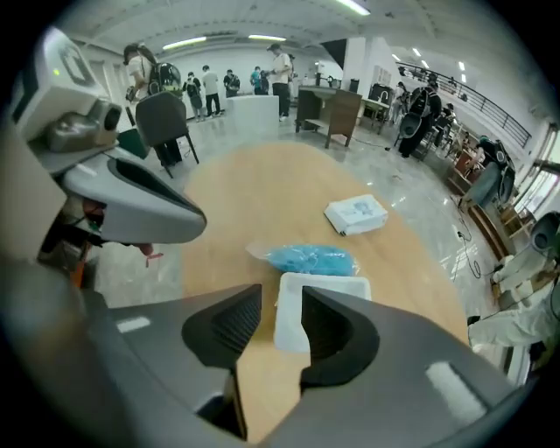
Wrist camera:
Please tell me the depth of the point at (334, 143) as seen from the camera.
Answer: Around 169.4 cm.
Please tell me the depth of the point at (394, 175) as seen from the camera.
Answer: Around 127.5 cm.
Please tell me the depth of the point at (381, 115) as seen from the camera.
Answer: Around 226.2 cm.
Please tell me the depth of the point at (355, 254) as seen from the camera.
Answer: Around 21.1 cm.
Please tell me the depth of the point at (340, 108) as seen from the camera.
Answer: Around 116.3 cm.
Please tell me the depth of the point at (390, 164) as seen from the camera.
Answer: Around 145.6 cm.
